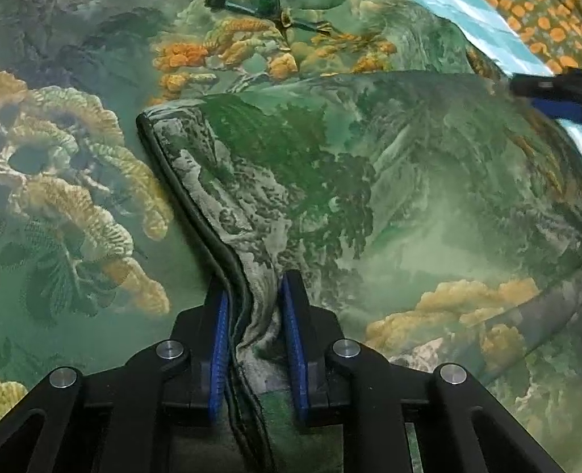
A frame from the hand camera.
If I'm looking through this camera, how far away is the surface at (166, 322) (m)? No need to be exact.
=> Around 0.08 m
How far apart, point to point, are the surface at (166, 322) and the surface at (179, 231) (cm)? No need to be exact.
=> Around 3 cm
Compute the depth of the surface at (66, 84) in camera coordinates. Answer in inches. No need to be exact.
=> Around 4 in
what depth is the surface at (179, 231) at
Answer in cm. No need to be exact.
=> Around 10 cm
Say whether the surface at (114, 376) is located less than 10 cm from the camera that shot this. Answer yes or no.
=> Yes
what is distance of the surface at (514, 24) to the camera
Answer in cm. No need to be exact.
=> Around 59 cm
